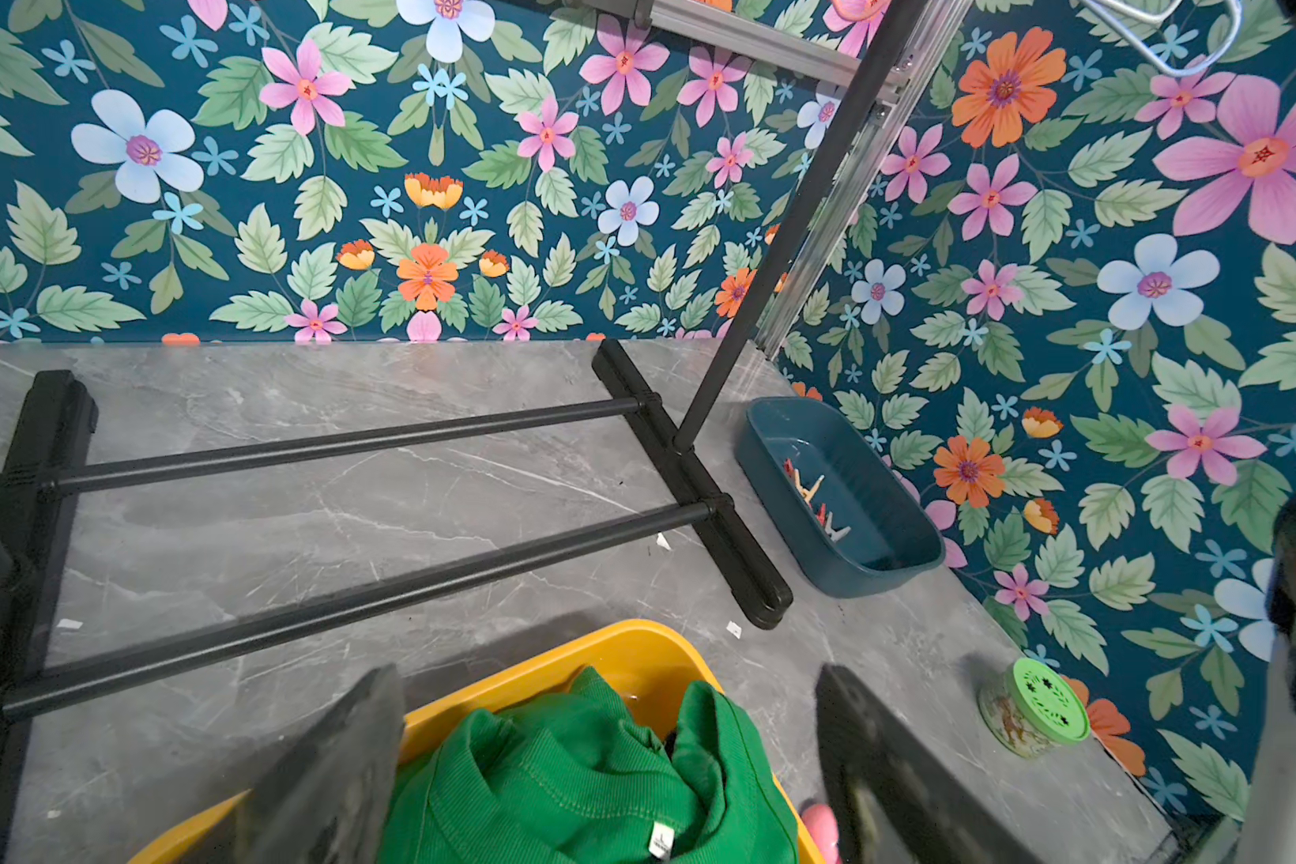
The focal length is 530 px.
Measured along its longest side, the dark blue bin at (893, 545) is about 26.2 cm.
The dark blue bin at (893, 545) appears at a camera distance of 64.0 cm.
